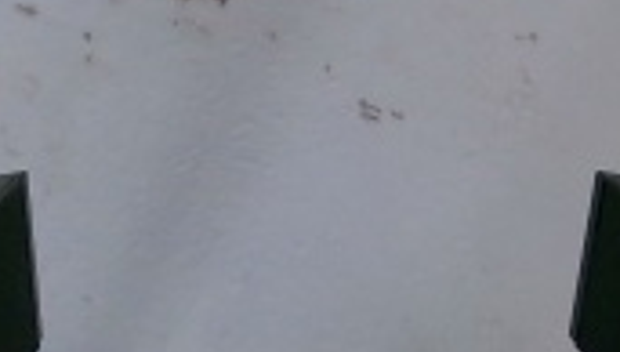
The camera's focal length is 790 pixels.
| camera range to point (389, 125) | 0.28 m. |
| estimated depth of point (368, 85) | 0.28 m. |
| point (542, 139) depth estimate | 0.29 m. |
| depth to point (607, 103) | 0.28 m. |
